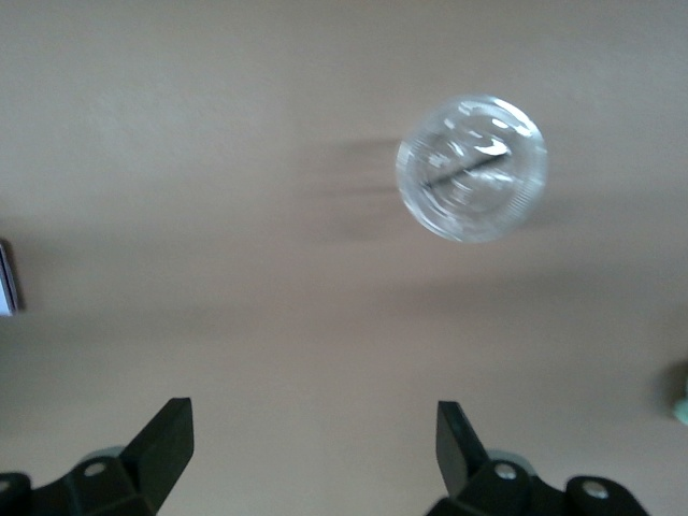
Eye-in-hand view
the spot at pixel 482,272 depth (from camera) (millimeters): 445
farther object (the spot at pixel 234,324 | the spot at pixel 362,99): spot at pixel 234,324
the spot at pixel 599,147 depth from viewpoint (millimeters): 409
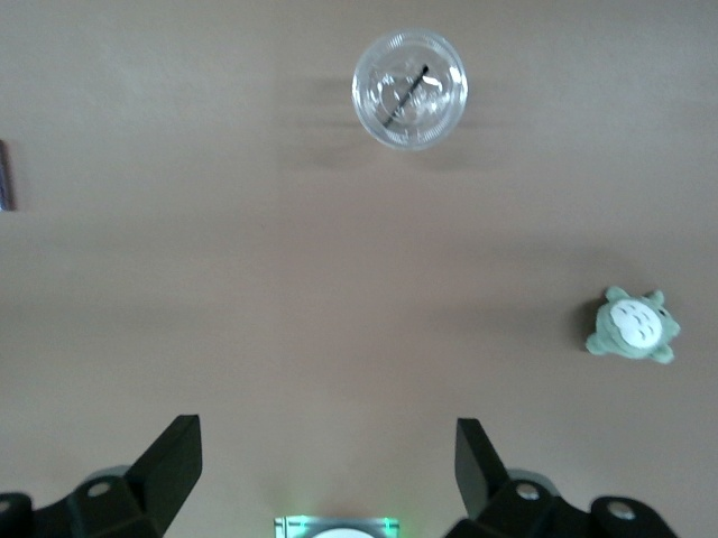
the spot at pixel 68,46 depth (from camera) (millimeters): 488
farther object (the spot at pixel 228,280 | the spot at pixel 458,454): spot at pixel 228,280
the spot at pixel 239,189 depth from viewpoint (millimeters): 531
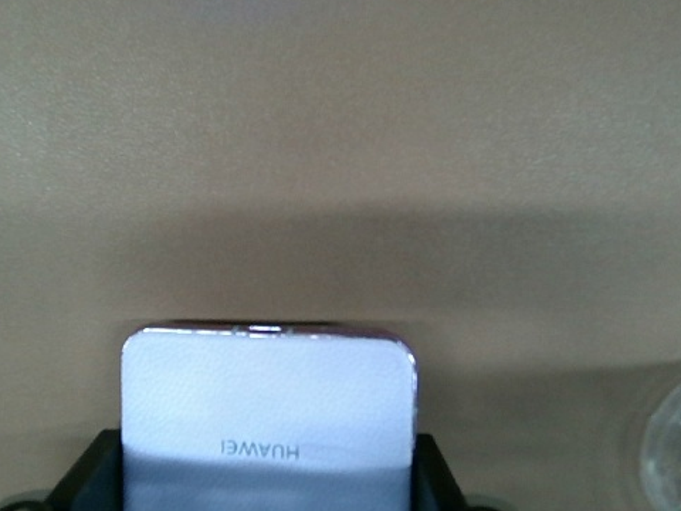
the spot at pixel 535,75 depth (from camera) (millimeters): 155
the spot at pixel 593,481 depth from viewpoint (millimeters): 170
